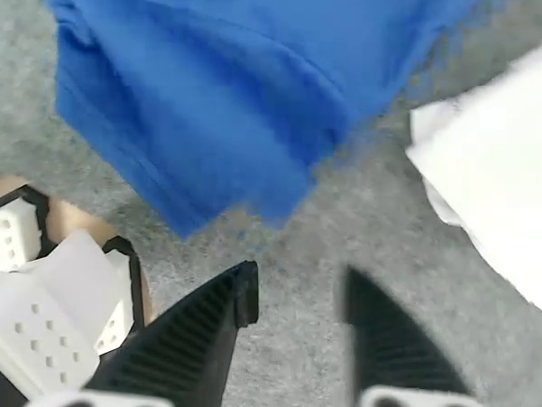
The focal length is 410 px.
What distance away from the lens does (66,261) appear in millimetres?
179

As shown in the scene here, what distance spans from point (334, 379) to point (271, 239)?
0.119 metres

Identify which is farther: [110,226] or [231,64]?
[110,226]

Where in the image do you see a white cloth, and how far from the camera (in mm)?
[500,174], 191 mm

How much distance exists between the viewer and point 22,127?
0.207m

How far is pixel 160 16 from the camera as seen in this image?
18.4 cm

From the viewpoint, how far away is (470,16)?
183 millimetres

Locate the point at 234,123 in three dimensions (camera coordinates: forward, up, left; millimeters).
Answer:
(201, 40, 18)

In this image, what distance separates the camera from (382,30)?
0.611 ft

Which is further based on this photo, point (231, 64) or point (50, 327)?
point (231, 64)

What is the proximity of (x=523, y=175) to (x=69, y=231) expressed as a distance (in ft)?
0.787

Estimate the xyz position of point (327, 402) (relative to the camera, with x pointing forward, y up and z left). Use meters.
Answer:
(0.290, -0.142, -0.040)

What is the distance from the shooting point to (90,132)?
20.0 cm

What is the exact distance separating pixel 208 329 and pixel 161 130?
129 mm

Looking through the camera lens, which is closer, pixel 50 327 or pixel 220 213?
pixel 50 327

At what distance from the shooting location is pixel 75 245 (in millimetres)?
191

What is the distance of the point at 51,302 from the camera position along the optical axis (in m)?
0.159

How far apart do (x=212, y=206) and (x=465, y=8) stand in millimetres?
155
